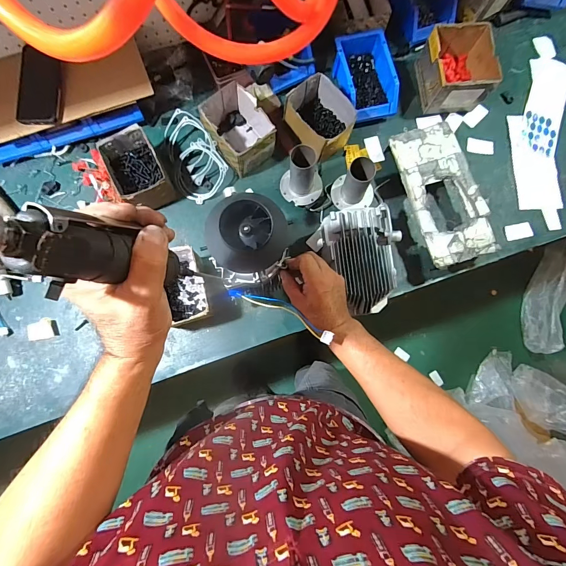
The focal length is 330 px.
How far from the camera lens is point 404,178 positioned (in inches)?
28.53

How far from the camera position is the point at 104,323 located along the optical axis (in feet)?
0.868

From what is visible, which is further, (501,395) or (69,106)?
(501,395)

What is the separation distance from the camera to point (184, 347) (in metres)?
0.712

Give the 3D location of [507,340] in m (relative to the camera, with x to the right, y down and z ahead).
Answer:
(1.007, 0.259, 1.476)

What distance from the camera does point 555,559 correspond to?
21.8cm

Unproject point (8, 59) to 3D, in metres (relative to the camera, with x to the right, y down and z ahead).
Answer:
(-0.578, -0.470, 0.692)

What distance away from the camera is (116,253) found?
234 millimetres

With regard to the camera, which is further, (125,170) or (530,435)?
(530,435)

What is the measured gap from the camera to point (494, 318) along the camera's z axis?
4.896 feet

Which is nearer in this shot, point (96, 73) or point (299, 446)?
point (299, 446)

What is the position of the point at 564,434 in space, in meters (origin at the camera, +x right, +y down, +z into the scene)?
(1.151, 0.618, 1.346)

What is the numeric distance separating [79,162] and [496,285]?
64.79 inches

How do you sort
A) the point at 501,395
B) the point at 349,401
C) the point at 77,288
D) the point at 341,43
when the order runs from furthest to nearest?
1. the point at 501,395
2. the point at 341,43
3. the point at 349,401
4. the point at 77,288

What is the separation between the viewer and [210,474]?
0.296 m

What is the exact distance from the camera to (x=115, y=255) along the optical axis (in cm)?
23.3

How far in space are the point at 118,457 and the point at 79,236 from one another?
0.216 meters

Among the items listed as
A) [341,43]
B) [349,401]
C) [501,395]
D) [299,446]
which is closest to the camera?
[299,446]

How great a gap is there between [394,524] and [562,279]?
1630mm

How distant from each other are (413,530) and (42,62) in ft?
3.091

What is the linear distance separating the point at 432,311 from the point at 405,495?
135.4 cm

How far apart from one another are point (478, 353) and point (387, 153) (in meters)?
1.108

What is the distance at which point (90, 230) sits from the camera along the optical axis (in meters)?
0.215
